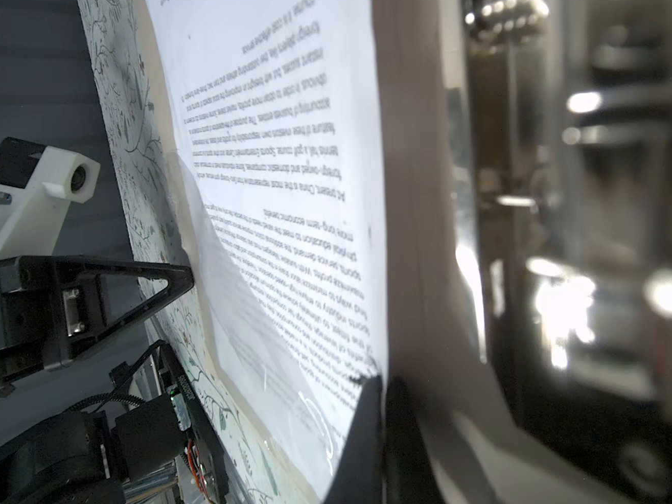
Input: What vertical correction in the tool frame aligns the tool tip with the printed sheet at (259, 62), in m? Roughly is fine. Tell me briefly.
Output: Target offset 0.08 m up.
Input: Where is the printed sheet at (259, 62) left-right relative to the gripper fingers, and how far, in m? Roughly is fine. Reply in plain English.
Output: Roughly 0.04 m to the left for the printed sheet at (259, 62).
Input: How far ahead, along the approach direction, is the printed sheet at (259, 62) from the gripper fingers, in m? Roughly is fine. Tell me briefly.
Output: Approximately 0.05 m.
